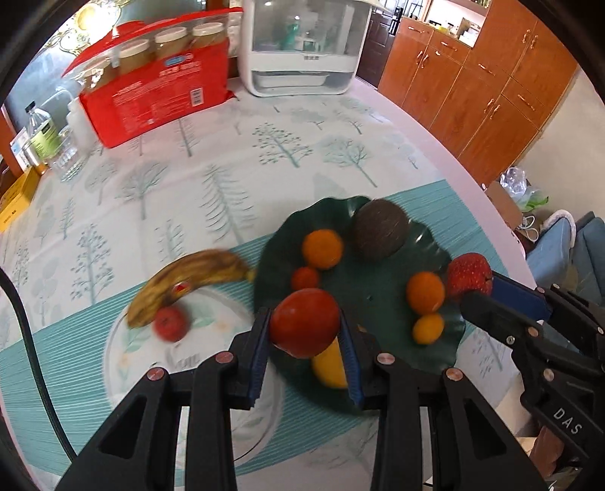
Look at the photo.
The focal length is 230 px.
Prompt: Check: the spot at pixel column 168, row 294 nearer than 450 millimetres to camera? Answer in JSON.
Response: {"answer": true}

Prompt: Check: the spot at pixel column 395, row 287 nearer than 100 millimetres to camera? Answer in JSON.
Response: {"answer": false}

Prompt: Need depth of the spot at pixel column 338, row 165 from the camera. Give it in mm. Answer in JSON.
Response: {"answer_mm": 333}

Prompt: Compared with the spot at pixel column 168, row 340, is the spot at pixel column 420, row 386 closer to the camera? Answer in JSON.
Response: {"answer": true}

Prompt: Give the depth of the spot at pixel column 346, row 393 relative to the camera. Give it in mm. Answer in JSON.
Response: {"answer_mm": 180}

